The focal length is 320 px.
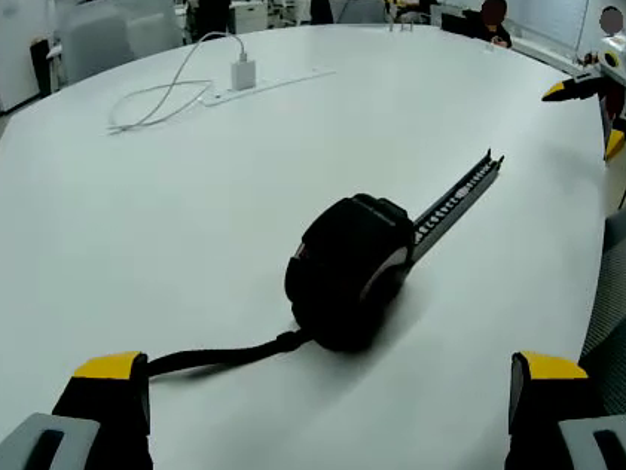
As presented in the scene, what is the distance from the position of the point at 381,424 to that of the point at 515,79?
1.054 meters

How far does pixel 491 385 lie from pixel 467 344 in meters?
0.038

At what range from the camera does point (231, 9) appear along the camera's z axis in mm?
2586

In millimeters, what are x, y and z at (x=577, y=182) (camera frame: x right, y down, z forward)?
(411, -75, 356)

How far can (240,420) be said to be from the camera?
16.1 centimetres

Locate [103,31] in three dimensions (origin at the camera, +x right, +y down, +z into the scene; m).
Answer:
(-0.711, -0.637, 0.695)

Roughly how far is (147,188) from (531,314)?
0.398 m

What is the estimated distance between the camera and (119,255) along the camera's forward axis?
0.245 m

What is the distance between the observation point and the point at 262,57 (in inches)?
27.06

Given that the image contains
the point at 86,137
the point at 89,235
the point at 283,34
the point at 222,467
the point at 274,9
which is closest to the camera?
the point at 222,467

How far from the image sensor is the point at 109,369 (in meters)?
0.081

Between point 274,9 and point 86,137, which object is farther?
point 274,9

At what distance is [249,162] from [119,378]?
29.8cm

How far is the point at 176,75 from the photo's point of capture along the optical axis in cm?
57.5

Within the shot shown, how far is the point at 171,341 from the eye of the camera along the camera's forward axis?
19.6cm

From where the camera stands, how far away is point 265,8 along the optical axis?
2821 millimetres

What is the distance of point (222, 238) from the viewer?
0.265m

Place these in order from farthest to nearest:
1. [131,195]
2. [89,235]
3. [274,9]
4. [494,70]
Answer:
[274,9], [494,70], [131,195], [89,235]

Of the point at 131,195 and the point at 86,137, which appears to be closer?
the point at 131,195

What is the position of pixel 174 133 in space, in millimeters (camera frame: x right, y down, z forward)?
(-200, -141, 401)

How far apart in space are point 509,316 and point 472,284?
0.142 feet

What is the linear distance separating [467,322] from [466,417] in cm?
7.7

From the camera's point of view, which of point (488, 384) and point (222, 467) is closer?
point (222, 467)
